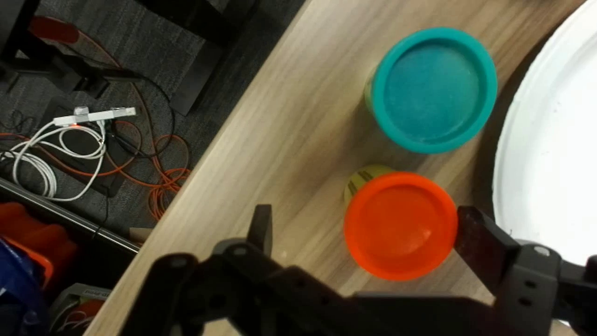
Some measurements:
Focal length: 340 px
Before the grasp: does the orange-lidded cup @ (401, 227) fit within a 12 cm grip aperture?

Yes

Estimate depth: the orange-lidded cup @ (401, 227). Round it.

16 cm

